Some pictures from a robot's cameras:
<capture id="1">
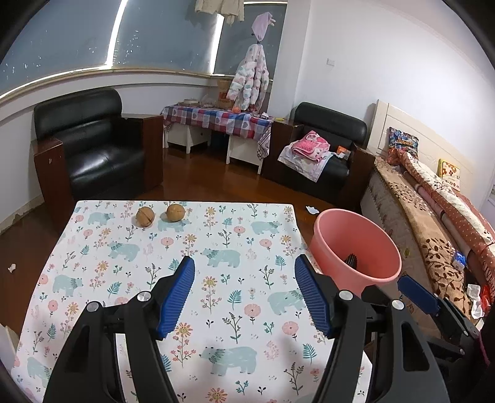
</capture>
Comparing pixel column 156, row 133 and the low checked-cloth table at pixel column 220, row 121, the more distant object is the low checked-cloth table at pixel column 220, row 121.
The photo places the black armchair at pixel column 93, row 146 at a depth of 39.1 inches.
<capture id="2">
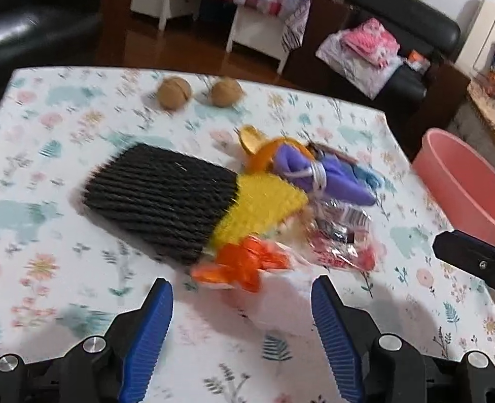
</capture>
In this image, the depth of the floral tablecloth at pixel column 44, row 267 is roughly 6.5 inches.
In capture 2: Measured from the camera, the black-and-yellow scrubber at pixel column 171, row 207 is 8.0 inches away.
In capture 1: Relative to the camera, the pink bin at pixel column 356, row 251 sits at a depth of 17.3 inches.
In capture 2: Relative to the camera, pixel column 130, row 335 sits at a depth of 3.2 inches.
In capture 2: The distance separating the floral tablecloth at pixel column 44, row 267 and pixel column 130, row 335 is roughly 5.0 inches.
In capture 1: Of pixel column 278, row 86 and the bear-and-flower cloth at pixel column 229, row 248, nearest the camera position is the bear-and-flower cloth at pixel column 229, row 248.
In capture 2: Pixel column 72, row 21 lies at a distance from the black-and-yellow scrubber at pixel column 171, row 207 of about 42.4 inches.
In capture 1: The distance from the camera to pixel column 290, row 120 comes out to 73.9 inches.
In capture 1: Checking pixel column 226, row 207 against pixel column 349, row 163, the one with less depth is pixel column 226, row 207.
